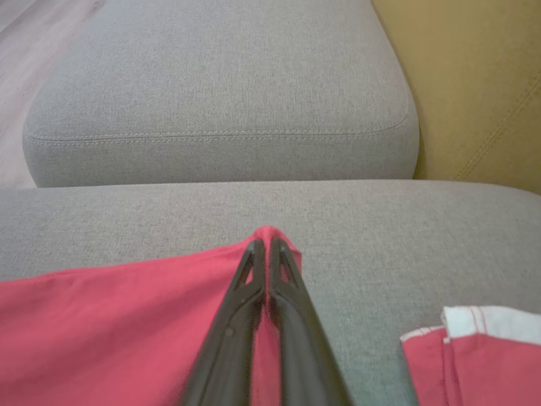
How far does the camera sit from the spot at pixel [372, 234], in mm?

212 millimeters

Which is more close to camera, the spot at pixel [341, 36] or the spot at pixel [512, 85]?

the spot at pixel [512, 85]

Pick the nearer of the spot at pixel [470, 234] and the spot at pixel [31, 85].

the spot at pixel [470, 234]

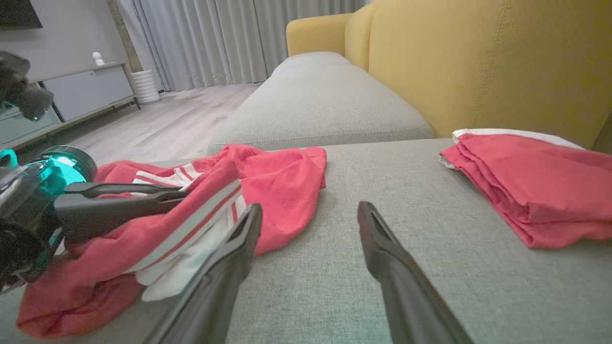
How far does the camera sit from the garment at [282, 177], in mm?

226 millimeters

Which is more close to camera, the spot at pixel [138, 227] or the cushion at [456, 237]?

the spot at pixel [138, 227]

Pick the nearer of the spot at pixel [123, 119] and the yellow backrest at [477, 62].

the yellow backrest at [477, 62]

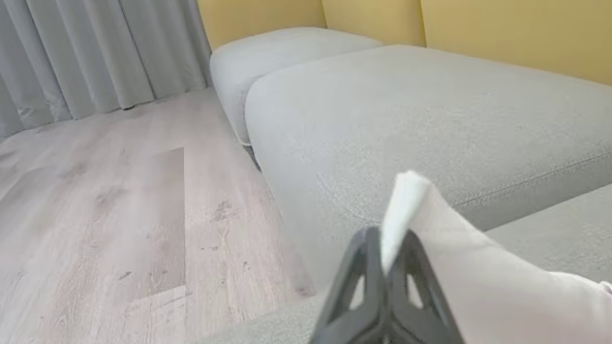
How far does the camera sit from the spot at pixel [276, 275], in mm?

1137 millimeters

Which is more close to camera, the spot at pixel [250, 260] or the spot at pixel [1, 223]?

the spot at pixel [250, 260]

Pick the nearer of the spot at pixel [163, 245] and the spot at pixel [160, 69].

the spot at pixel [163, 245]

